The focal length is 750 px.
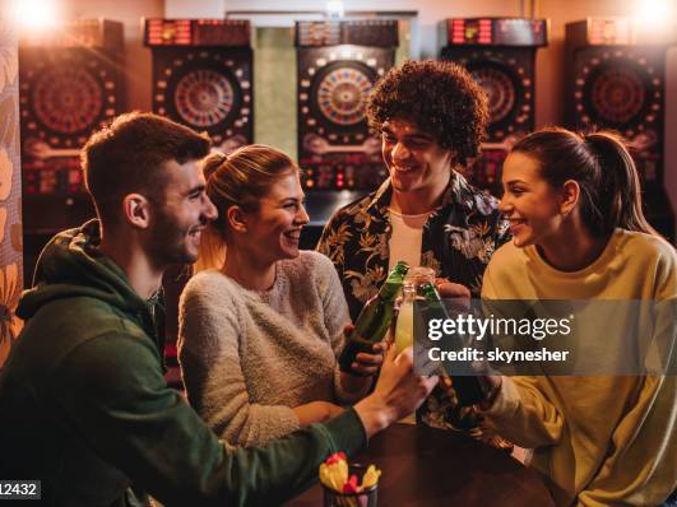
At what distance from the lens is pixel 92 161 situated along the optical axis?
1.49m

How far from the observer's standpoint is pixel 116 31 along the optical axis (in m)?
5.23

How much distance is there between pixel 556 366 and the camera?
6.29 feet

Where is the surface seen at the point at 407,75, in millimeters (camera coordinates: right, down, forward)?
(216, -557, 2344)

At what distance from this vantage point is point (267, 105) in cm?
563

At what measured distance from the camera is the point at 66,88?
199 inches

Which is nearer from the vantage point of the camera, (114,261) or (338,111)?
(114,261)

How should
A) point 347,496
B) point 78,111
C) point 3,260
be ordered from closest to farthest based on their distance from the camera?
point 347,496
point 3,260
point 78,111

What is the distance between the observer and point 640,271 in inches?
71.6

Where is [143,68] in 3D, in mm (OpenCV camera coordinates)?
(-1483, -1411, 5704)

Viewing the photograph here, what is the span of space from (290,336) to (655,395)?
87 centimetres

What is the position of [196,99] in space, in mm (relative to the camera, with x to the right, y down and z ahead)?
(-973, -1057, 5158)

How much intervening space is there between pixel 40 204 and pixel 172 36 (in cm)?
144

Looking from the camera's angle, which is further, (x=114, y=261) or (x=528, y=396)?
(x=528, y=396)

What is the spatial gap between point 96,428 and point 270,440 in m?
0.47

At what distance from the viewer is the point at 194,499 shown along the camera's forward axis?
1.26 meters

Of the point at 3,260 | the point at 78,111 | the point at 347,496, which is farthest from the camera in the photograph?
the point at 78,111

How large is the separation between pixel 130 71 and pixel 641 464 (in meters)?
4.94

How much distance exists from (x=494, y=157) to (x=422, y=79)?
119 inches

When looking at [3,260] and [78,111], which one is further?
[78,111]

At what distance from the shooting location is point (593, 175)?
6.36 ft

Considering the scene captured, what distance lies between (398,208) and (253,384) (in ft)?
2.72

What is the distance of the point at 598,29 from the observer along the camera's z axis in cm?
515
